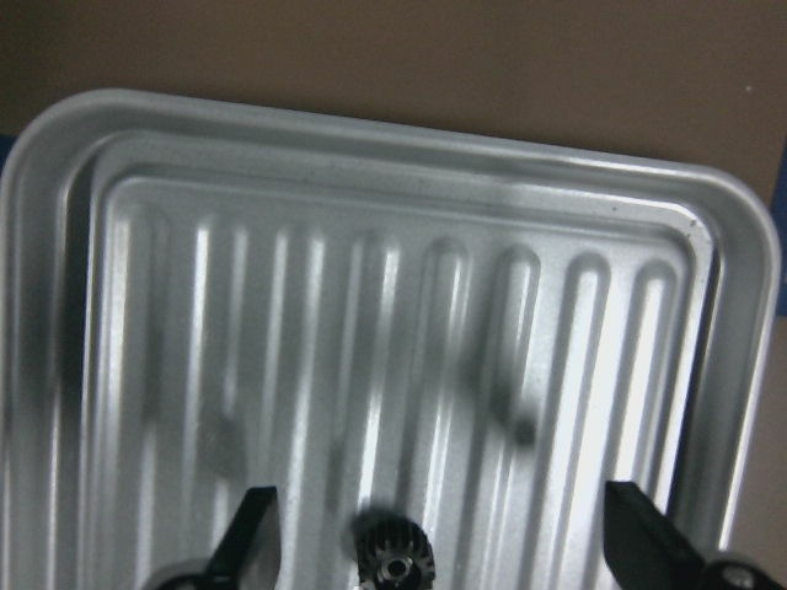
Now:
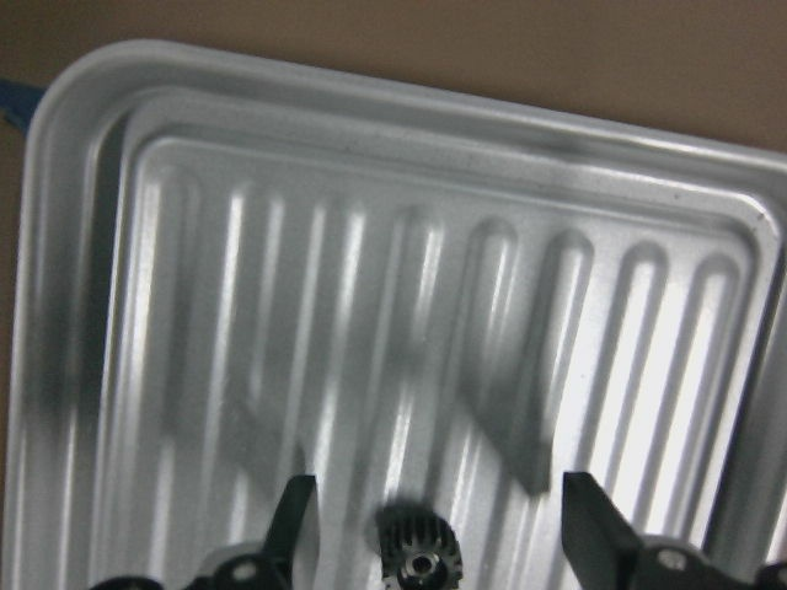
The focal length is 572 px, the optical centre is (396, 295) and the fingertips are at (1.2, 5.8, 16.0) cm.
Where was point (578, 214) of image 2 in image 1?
[524, 230]
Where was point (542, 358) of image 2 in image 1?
[500, 365]
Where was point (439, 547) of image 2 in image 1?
[412, 550]
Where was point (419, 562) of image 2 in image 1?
[394, 566]
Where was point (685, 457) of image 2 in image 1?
[639, 451]
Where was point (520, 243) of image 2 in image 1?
[472, 260]
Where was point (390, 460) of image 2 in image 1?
[362, 470]
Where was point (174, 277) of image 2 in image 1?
[146, 308]
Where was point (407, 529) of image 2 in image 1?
[381, 535]
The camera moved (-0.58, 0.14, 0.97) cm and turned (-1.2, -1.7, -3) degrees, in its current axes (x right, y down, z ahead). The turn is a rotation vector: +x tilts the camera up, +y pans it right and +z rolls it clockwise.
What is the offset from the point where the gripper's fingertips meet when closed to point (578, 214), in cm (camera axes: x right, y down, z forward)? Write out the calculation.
In image 1: (524, 230)
Lens distortion: small
With the camera's turn undone = (524, 230) rotated by (1.2, 1.7, 3) degrees = (546, 225)
Disparity in x = 546 - 578 = -32 px
Pixels from centre = 546 - 396 = 150 px
Depth = (focal length * move right - pixels from centre * move ahead) / disparity = (572 * (-0.58) - 150 * 0.97) / (-32) = (-331.76 - 145.5) / (-32) = -477.26 / (-32) = 14.9 cm
Right of the camera = (x - centre x) * depth / focal length = (578 - 396) * 14.9 / 572 = 4.7 cm
Down from the camera = (y - centre y) * depth / focal length = (214 - 295) * 14.9 / 572 = -2.1 cm
Offset = (right, down, depth) - fingertips = (4.7, -2.1, 14.9) - (1.2, 5.8, 16.0) = (3.5, -7.9, -1.1) cm
Would closing now pinch that exact spot? no
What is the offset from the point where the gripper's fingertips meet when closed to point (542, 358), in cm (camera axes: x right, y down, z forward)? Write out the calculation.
In image 1: (500, 365)
Lens distortion: small
With the camera's turn undone = (500, 365) rotated by (1.2, 1.7, 3) degrees = (514, 359)
Disparity in x = 514 - 542 = -28 px
Pixels from centre = 514 - 396 = 118 px
Depth = (focal length * move right - pixels from centre * move ahead) / disparity = (572 * (-0.58) - 118 * 0.97) / (-28) = (-331.76 - 114.46) / (-28) = -446.22 / (-28) = 15.9 cm
Right of the camera = (x - centre x) * depth / focal length = (542 - 396) * 15.9 / 572 = 4.1 cm
Down from the camera = (y - centre y) * depth / focal length = (358 - 295) * 15.9 / 572 = 1.8 cm
Offset = (right, down, depth) - fingertips = (4.1, 1.8, 15.9) - (1.2, 5.8, 16.0) = (2.9, -4.0, -0.1) cm
Would closing now pinch that exact spot? no
